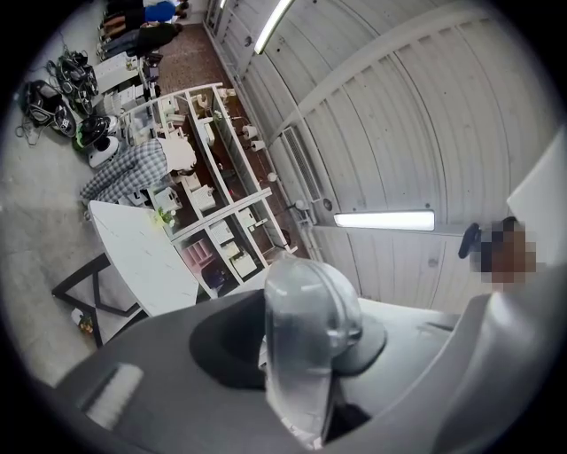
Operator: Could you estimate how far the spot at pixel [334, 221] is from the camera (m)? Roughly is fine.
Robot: 2.4
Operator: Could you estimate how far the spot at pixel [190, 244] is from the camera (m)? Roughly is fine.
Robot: 1.7
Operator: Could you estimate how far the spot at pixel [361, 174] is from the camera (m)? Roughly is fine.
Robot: 1.6
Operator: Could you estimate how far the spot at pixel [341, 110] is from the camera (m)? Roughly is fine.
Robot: 1.3
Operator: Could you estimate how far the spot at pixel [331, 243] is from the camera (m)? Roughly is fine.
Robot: 2.8
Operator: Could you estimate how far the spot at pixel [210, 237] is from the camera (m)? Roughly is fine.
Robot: 1.5
